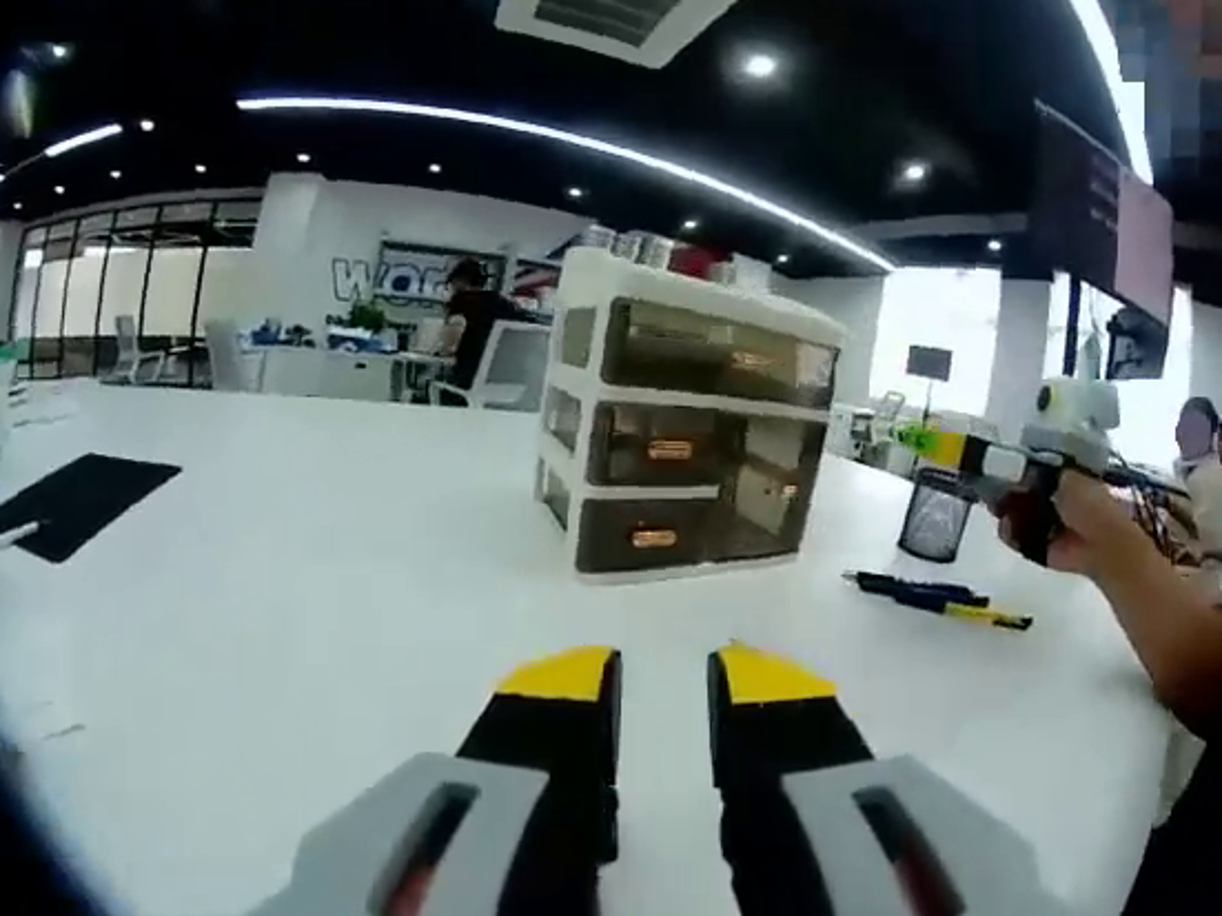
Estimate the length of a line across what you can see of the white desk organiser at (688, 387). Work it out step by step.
True span ≈ 22.9 cm
Opposite edges: (653, 578), (705, 283)
Span in pixels = √((705 - 653)² + (578 - 283)²) = 300 px
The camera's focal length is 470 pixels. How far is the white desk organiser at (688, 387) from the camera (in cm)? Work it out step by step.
Distance from the camera = focal length × true span / span in pixels = 470 × 22.9 / 300 = 35.9 cm
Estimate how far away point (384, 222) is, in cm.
412.5
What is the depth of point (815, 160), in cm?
341.5
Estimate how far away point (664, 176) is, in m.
4.29
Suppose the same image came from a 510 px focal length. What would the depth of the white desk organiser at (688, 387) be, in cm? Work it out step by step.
Distance from the camera = focal length × true span / span in pixels = 510 × 22.9 / 300 = 38.9 cm
